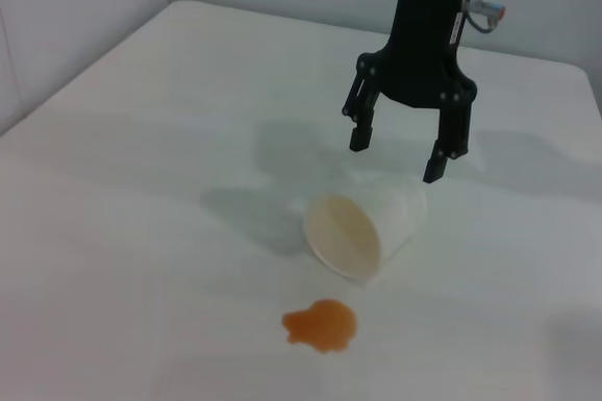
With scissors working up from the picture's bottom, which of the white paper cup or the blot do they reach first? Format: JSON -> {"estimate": "the blot"}
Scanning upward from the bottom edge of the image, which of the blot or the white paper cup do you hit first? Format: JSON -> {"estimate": "the blot"}
